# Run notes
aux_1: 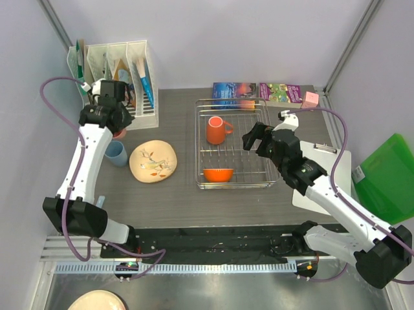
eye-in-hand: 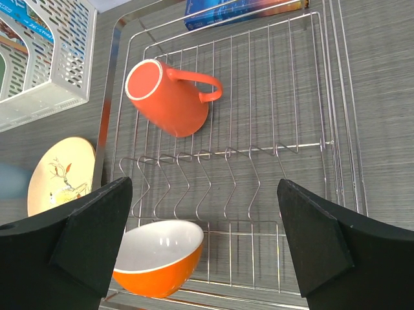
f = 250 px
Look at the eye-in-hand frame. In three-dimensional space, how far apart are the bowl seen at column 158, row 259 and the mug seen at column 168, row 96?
Around 198mm.
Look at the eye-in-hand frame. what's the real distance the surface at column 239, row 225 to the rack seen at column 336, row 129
Around 180mm.
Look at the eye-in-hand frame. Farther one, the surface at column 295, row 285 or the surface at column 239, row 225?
The surface at column 239, row 225.
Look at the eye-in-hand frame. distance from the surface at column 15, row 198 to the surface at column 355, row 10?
Around 700mm.
